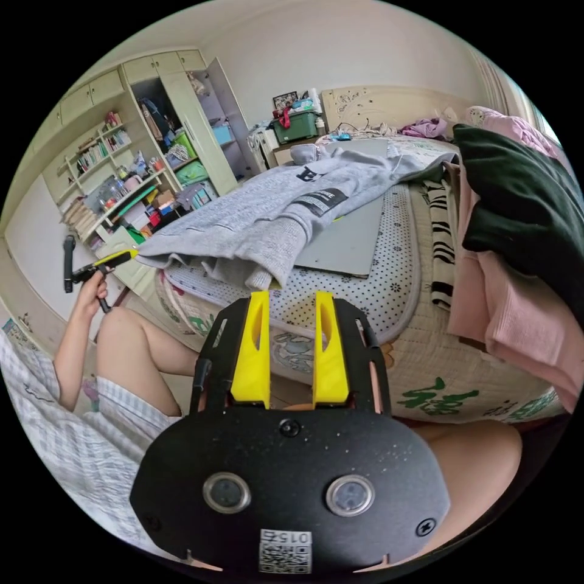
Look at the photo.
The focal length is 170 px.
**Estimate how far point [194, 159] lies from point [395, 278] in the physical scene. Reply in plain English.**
I'd say 3330 mm.

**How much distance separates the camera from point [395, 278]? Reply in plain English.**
It's roughly 215 mm from the lens.

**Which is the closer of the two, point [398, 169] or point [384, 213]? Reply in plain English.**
The nearer one is point [384, 213].

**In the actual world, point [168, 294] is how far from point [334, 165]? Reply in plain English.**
Looks like 799 mm.

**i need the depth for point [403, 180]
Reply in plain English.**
Close to 390 mm.

